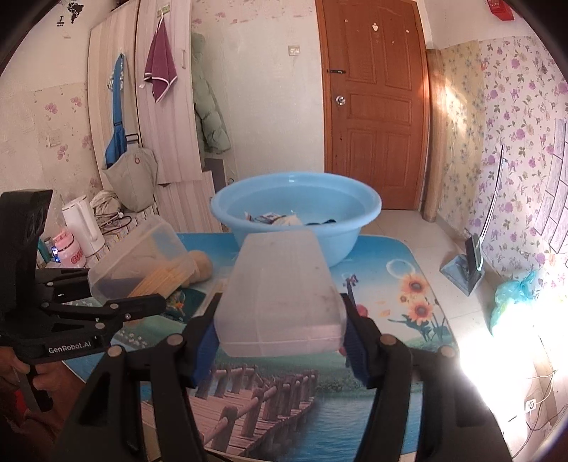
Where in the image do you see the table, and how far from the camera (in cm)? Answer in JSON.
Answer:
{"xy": [390, 284], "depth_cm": 26.9}

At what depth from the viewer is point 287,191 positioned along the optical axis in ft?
1.41

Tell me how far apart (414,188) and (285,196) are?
168.1 centimetres

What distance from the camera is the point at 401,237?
1.36 meters

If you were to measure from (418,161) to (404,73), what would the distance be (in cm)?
75.8

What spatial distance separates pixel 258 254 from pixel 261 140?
1.55m

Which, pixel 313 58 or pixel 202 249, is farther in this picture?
pixel 313 58

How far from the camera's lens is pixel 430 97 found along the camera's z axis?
1.15m

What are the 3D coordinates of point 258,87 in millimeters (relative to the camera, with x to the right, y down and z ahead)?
(-165, -1087, 1284)

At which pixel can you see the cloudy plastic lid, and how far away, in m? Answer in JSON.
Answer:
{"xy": [280, 298], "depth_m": 0.107}

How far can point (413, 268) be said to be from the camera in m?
0.29

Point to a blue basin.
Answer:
(294, 210)

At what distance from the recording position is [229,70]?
1.20m

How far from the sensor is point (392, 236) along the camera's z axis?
4.542ft

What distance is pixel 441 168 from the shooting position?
4.288 ft

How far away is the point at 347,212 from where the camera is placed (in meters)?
0.37

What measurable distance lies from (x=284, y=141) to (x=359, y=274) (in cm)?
144.2

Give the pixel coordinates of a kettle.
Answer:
(83,223)

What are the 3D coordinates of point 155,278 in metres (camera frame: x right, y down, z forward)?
(-0.102, 0.032, 0.153)

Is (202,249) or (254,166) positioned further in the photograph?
(254,166)

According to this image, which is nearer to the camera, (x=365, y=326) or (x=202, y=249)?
(x=365, y=326)

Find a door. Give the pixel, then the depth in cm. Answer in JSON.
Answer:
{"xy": [376, 106], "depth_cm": 129.2}
